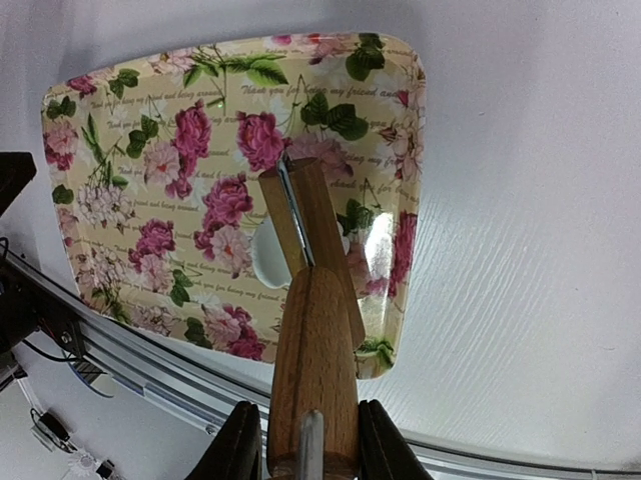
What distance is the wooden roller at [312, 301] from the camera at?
12.9 centimetres.
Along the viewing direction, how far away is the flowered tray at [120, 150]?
22.3 centimetres.
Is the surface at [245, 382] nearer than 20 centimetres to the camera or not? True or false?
False.
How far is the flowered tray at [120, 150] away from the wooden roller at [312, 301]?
19.3 centimetres.
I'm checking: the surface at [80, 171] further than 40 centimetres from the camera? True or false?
False.
